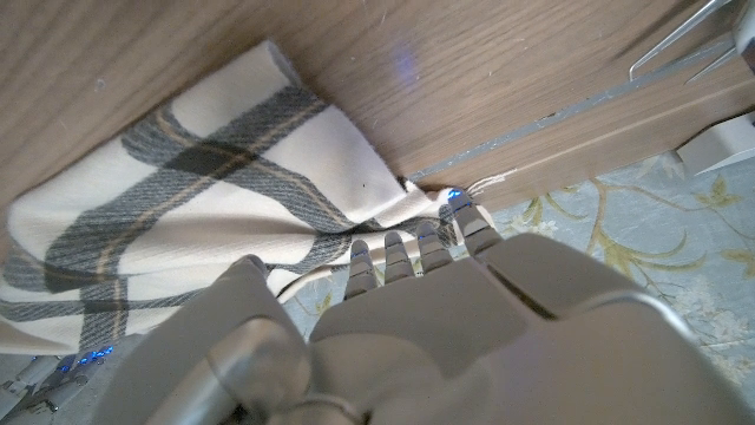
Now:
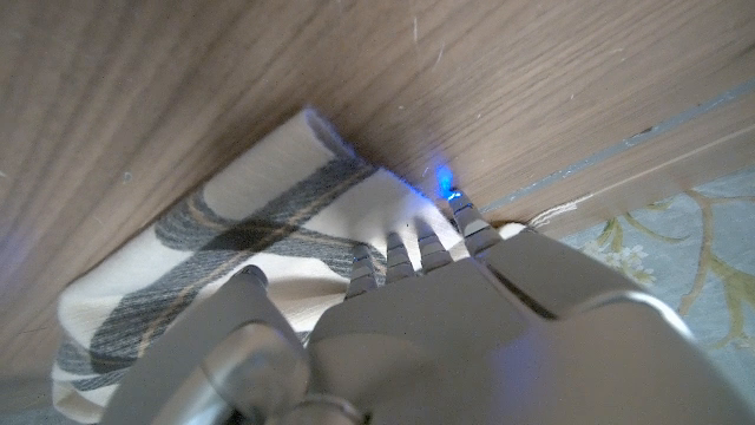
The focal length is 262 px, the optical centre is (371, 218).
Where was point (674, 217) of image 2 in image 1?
[580, 199]
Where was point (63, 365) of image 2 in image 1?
[11, 280]
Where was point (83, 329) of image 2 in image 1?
[36, 241]
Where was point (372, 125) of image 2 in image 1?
[328, 71]
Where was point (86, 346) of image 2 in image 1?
[40, 258]
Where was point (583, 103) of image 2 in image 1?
[500, 81]
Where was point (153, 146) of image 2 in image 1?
[130, 57]
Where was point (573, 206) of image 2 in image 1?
[502, 178]
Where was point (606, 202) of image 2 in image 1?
[529, 180]
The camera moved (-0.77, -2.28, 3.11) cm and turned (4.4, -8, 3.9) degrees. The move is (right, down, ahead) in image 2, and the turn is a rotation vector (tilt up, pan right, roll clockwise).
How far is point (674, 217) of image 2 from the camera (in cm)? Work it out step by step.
In image 1: (580, 199)
Lens distortion: small
Without the rotation = (580, 199) rotated by (-4.4, 8, -3.9) degrees = (645, 201)
Parallax in x = 645 - 674 = -29 px
Pixels from centre = 645 - 371 = 274 px
Depth = (focal length * move right - pixels from centre * move ahead) / parallax = (262 * (-0.77) - 274 * 3.11) / (-29) = (-201.74 - 852.14) / (-29) = -1053.88 / (-29) = 36.3 cm
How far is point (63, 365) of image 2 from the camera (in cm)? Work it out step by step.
In image 1: (11, 280)
Lens distortion: small, but non-square pixels can throw off triangulation
Depth by eye ≈ 19.4 cm
